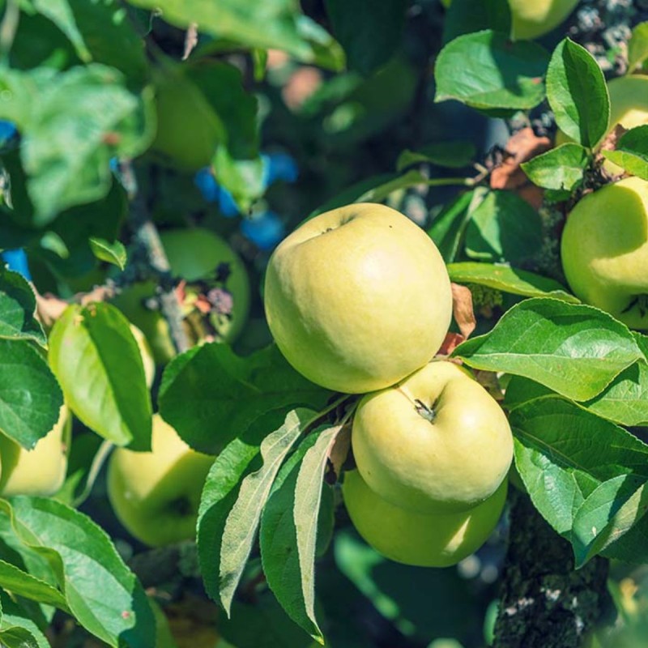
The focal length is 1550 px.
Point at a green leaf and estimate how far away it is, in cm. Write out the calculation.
Location: (310, 514)
Opposite edges: (313, 637), (321, 432)
Apparent size = √((321 − 313)² + (637 − 432)²) = 205 px
Physical size ≈ 8.0 cm
Distance = focal length × physical size / apparent size = 1550 × 8.0 / 205 = 60.5 cm
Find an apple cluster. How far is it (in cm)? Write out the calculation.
Location: (411, 398)
Opposite edges: (326, 213), (462, 558)
Apparent size = √((462 − 326)² + (558 − 213)²) = 371 px
Physical size ≈ 14.6 cm
Distance = focal length × physical size / apparent size = 1550 × 14.6 / 371 = 61.0 cm
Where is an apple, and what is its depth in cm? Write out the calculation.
Location: (357, 297)
Opposite edges: (281, 351), (433, 244)
Apparent size = √((433 − 281)² + (351 − 244)²) = 186 px
Physical size ≈ 7.3 cm
Distance = focal length × physical size / apparent size = 1550 × 7.3 / 186 = 60.8 cm
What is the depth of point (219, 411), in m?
0.677
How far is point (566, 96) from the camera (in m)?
0.658
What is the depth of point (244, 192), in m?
0.626
